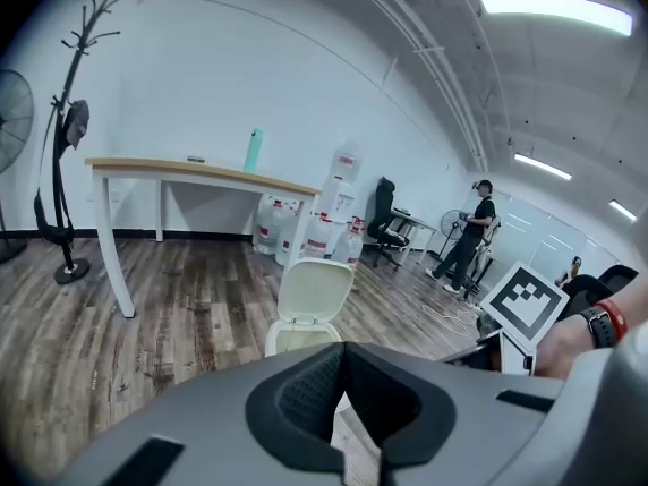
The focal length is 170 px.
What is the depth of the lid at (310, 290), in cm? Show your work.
Physical size ~ 20.3 cm
Edges: (280, 284), (346, 299)
Size in the image = sqrt((346 - 280)**2 + (299 - 284)**2) = 68 px
Distance from the camera = focal length * physical size / size in the image = 170 * 20.3 / 68 = 50.8 cm
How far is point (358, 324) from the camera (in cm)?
129.9
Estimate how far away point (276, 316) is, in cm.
106.9
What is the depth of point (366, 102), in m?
1.851
